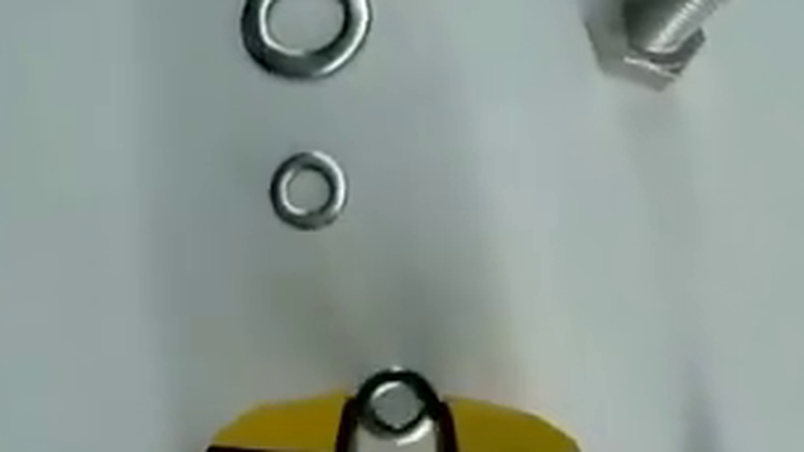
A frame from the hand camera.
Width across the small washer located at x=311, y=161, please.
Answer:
1.8 centimetres
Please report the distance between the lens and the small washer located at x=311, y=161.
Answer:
13.8 centimetres
